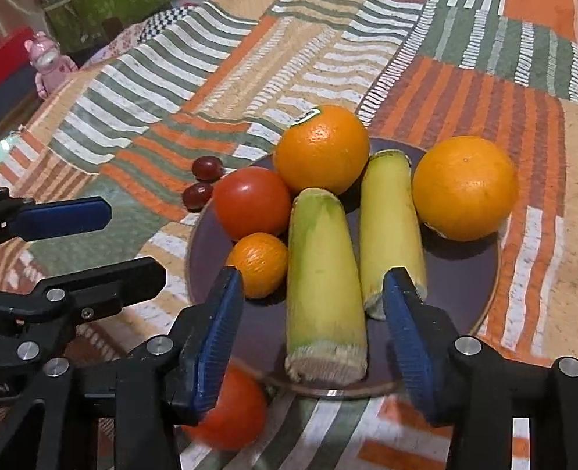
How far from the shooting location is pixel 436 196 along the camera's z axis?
7.18 inches

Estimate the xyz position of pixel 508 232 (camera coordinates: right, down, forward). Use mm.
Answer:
(143, 2, 205)

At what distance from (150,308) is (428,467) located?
0.19 m

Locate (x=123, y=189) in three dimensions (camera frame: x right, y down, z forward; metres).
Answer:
(-0.143, -0.035, 0.286)

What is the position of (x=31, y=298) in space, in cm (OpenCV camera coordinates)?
(-8.6, 2.4, 9.6)

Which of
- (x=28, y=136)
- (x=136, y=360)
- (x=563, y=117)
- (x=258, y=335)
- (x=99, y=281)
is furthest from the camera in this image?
(x=28, y=136)

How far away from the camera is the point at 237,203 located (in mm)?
209

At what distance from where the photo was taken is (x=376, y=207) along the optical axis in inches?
8.06

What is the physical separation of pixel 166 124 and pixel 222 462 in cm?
30.8

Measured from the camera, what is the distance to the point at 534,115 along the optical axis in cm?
25.5

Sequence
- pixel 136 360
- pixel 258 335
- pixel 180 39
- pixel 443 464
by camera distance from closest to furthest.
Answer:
pixel 136 360, pixel 443 464, pixel 258 335, pixel 180 39

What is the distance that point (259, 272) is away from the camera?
19.2 centimetres

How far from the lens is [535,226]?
0.20 m

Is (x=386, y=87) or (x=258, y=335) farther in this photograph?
(x=386, y=87)

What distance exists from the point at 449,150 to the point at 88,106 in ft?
1.24

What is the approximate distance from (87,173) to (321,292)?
284mm

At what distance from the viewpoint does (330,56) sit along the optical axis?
0.36 m

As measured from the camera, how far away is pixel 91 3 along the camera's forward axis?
1030 millimetres

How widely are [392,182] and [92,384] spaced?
192mm

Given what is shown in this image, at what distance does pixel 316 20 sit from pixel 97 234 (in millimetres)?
355

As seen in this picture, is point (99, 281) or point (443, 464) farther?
point (443, 464)

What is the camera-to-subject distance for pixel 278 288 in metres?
0.21

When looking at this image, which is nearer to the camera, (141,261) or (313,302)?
(141,261)
